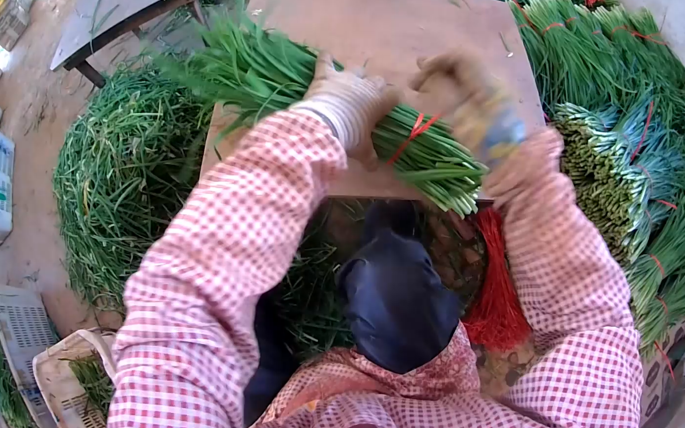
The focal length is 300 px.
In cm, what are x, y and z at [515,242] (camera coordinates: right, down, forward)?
(16.6, 3.0, 25.7)

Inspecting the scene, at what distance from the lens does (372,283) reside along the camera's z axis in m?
0.38

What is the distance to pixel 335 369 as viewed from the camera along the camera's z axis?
39.5 centimetres

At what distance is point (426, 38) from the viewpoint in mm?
477

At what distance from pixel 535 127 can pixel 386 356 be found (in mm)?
451

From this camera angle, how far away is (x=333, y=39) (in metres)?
0.48

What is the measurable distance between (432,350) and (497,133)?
0.28 m

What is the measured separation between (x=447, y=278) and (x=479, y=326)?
0.549ft

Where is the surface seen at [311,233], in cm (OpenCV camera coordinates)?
(-8.5, 5.3, 82.6)

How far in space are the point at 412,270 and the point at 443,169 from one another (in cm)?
13.5

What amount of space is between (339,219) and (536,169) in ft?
2.17

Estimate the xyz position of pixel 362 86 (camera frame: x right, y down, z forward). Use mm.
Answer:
(21, -138, 305)

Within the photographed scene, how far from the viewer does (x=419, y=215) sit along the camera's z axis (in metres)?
0.82

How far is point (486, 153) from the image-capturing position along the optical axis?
0.759 feet

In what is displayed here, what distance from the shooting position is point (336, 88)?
292 mm

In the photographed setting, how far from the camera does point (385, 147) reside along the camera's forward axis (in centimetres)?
36.2

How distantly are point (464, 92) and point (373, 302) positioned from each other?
270mm

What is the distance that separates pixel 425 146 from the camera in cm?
33.7
